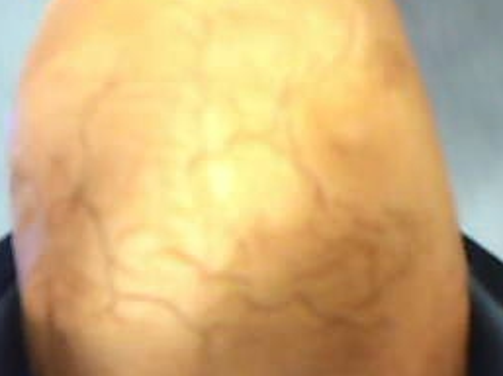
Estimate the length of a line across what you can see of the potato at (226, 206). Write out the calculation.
Physical size ≈ 4.7 cm
Endpoints: (14, 206), (453, 206)
Apparent size = 453 - 14 = 439 px
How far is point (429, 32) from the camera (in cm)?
21.1
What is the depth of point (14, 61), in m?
0.208
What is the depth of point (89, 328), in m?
0.083
